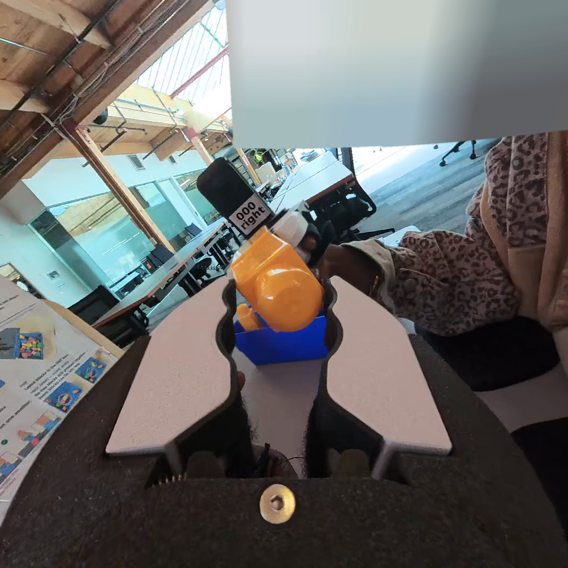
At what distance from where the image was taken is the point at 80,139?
4.260 meters

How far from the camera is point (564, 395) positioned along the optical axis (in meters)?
0.294

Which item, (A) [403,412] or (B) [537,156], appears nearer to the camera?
(A) [403,412]

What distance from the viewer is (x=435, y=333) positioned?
421 mm

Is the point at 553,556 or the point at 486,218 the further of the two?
the point at 486,218

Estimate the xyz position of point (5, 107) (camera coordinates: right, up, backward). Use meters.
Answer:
(-3.193, 2.007, -3.417)

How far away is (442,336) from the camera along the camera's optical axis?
1.349 feet

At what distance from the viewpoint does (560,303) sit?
1.081 feet

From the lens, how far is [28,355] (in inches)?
17.44

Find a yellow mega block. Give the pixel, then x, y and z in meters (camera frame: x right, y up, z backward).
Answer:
(276, 283), at (-0.003, 0.000, -0.118)

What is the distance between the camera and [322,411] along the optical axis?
0.243ft

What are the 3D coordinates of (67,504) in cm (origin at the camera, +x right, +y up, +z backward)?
(-3.9, -4.0, -5.0)

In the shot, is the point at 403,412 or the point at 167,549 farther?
the point at 403,412

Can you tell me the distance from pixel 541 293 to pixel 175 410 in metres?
0.419

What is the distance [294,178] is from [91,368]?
365.7 centimetres

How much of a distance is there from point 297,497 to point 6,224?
21.348ft

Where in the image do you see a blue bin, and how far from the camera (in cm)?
(280, 347), 57.4 cm

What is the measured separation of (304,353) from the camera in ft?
1.821

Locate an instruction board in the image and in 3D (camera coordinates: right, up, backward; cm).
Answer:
(4, 366), at (-40.6, -12.1, -41.1)

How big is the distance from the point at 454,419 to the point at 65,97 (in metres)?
5.605
